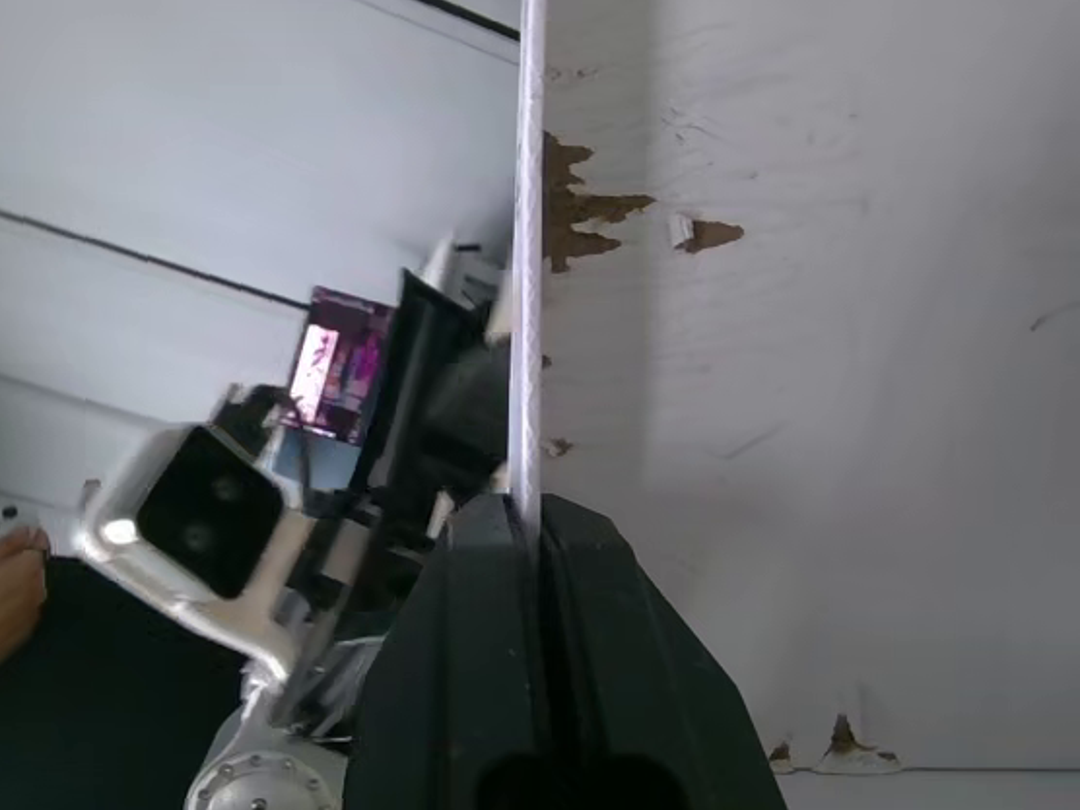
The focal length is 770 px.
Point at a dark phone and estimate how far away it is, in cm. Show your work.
Pixel: (210, 513)
Edge pixels: (164, 474), (263, 549)
Apparent size = sqrt((263 - 164)^2 + (549 - 474)^2) = 124 px
True size ≈ 3.4 cm
Depth = focal length * true size / apparent size = 770 * 3.4 / 124 = 21.1 cm
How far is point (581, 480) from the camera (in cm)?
11.2
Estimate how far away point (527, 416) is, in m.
0.093
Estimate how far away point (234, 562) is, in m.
0.211
